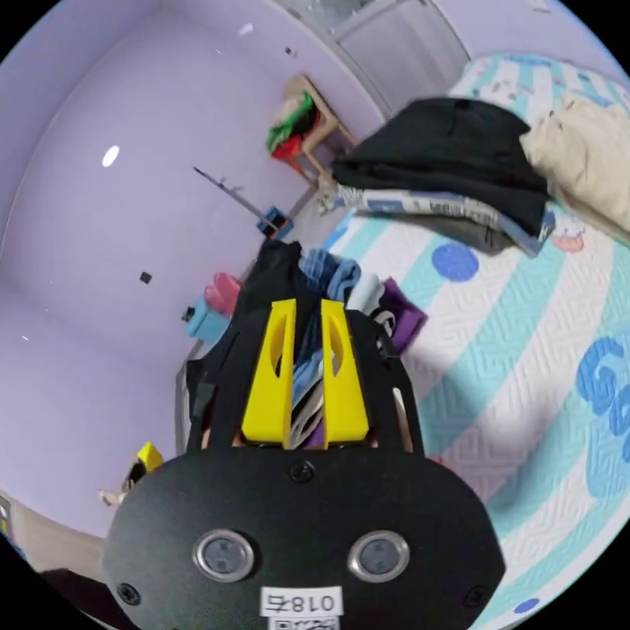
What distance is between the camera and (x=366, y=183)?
1.158ft

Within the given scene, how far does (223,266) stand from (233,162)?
3.599 feet

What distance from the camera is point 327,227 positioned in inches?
66.02

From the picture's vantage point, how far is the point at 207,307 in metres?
2.10

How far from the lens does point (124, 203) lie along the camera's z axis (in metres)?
1.45

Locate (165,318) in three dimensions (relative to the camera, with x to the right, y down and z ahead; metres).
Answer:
(-1.749, 0.052, 2.224)

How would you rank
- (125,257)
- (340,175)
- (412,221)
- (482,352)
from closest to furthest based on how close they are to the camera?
1. (482,352)
2. (412,221)
3. (340,175)
4. (125,257)

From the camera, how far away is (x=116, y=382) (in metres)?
1.89

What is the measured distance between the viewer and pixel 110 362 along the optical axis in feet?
6.54

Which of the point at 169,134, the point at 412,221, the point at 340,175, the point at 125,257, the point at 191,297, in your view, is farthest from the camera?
the point at 191,297

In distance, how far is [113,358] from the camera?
2063 mm

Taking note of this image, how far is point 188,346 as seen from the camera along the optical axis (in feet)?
8.31

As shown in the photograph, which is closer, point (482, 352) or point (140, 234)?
point (482, 352)

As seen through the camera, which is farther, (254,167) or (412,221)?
(254,167)

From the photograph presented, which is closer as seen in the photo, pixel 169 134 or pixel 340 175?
pixel 340 175

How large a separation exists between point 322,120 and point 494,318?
2.08m

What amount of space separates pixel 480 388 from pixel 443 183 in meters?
0.27

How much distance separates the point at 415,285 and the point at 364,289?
0.11 meters

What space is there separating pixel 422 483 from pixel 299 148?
2.11m

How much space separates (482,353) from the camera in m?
0.18

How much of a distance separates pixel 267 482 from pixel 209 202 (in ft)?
7.73

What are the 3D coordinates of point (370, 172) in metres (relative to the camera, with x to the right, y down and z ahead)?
(0.102, -0.253, 0.342)

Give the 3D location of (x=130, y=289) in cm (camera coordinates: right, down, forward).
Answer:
(-199.9, -25.9, 188.3)
